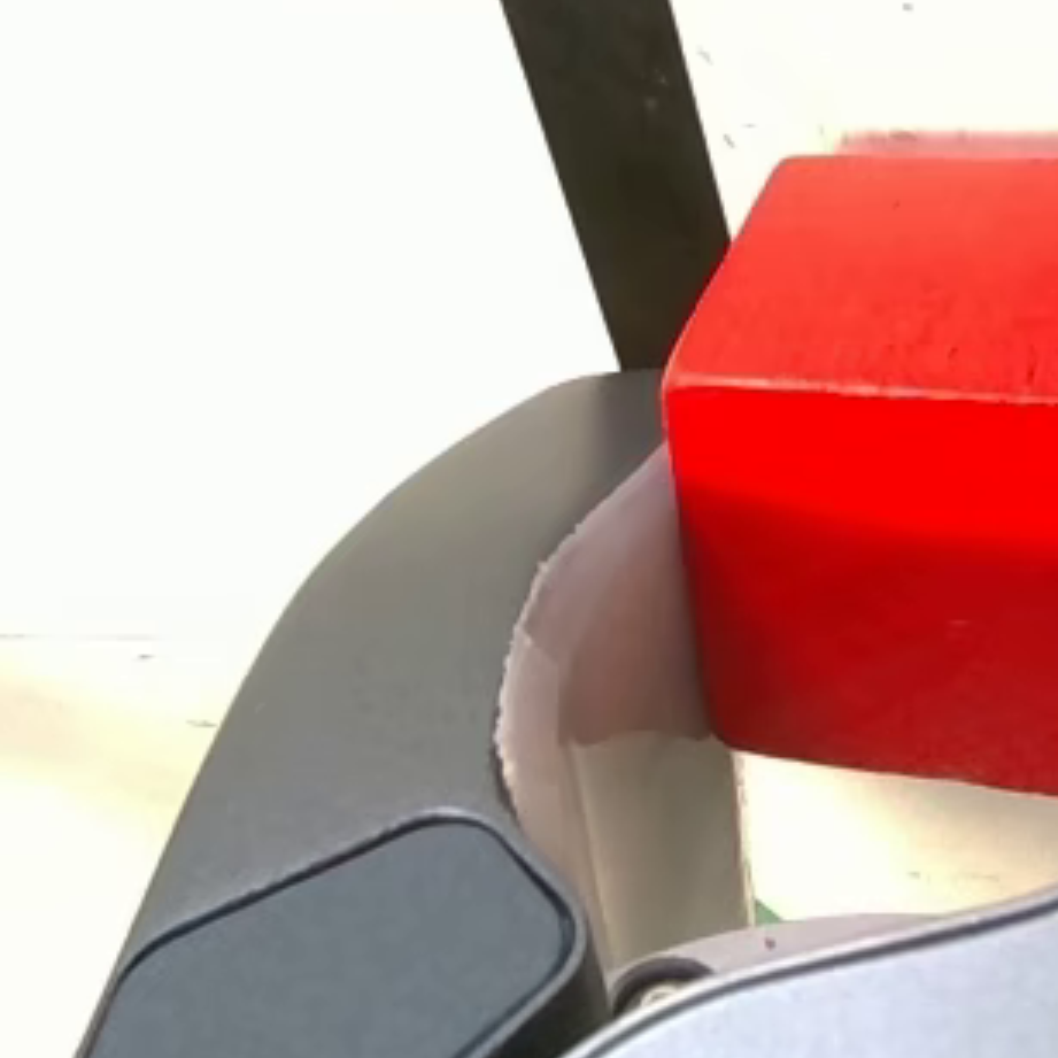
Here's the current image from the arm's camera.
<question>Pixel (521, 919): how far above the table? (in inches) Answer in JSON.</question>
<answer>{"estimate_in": 3.8}</answer>
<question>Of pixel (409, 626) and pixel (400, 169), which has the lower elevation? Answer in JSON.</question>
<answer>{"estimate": "pixel (400, 169)"}</answer>
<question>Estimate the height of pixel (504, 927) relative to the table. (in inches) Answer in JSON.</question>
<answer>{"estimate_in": 3.8}</answer>
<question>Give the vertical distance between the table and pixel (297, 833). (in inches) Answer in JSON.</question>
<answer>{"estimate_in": 3.6}</answer>
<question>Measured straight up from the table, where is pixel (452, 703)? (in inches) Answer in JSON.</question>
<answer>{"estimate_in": 3.2}</answer>
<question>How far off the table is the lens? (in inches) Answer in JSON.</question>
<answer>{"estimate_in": 5.2}</answer>
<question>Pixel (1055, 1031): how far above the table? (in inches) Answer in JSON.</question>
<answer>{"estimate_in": 3.9}</answer>
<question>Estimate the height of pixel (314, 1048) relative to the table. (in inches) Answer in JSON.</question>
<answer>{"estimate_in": 4.1}</answer>
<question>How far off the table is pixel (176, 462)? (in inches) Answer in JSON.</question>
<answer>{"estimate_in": 0.0}</answer>
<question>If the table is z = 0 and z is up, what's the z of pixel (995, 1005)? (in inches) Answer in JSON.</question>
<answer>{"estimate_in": 3.9}</answer>
